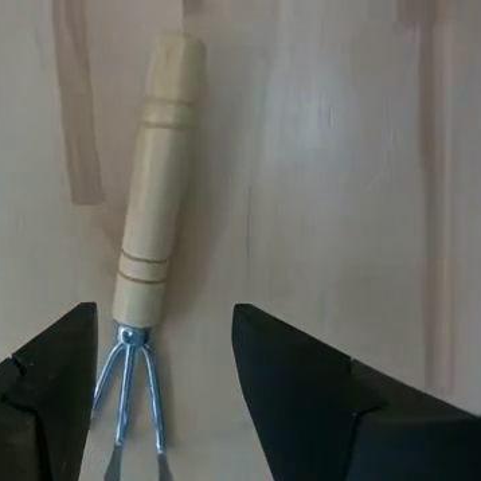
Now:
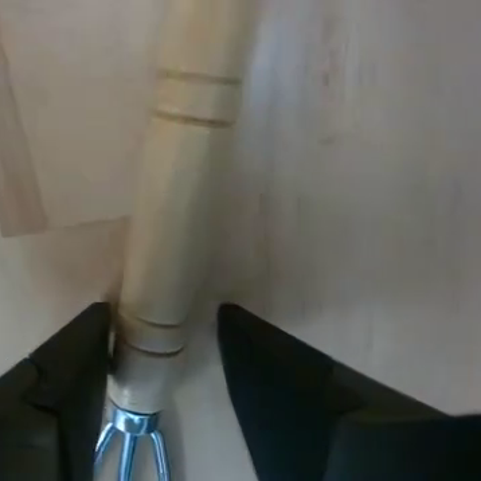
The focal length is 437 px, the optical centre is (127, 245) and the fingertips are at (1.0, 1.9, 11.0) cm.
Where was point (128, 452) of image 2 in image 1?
[128, 360]
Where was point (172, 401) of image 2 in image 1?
[162, 328]
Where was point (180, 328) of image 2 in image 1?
[164, 265]
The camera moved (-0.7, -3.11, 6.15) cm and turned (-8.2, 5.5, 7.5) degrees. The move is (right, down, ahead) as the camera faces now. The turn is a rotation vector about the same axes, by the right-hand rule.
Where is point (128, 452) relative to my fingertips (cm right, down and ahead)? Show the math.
Match in image 1: (128, 360)
Lens distortion: small
Without the rotation = (128, 360) rotated by (8.2, -5.5, -7.5) degrees = (97, 297)
Shift in y = 297 - 452 = -155 px
Pixels from centre = 297 - 245 = 52 px
Depth = (focal length * move down - pixels from centre * move ahead) / shift = (437 * (-3.11) - 52 * 6.15) / (-155) = (-1359.07 - 319.8) / (-155) = -1678.87 / (-155) = 10.8 cm
Right of the camera = (x - centre x) * depth / focal length = (128 - 127) * 10.8 / 437 = 0.0 cm
Down from the camera = (y - centre y) * depth / focal length = (452 - 245) * 10.8 / 437 = 5.1 cm
From the fingertips = (right, down, depth) - fingertips = (0.0, 5.1, 10.8) - (1.0, 1.9, 11.0) = (-1.0, 3.2, -0.2) cm
Between the fingers? no
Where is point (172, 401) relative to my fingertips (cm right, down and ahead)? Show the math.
Match in image 1: (162, 328)
Lens distortion: small
Without the rotation = (162, 328) rotated by (8.2, -5.5, -7.5) degrees = (126, 262)
Shift in y = 262 - 401 = -139 px
Pixels from centre = 262 - 245 = 17 px
Depth = (focal length * move down - pixels from centre * move ahead) / shift = (437 * (-3.11) - 17 * 6.15) / (-139) = (-1359.07 - 104.55) / (-139) = -1463.62 / (-139) = 10.5 cm
Right of the camera = (x - centre x) * depth / focal length = (172 - 127) * 10.5 / 437 = 1.1 cm
Down from the camera = (y - centre y) * depth / focal length = (401 - 245) * 10.5 / 437 = 3.7 cm
From the fingertips = (right, down, depth) - fingertips = (1.1, 3.7, 10.5) - (1.0, 1.9, 11.0) = (0.1, 1.8, -0.5) cm
Between the fingers? maybe
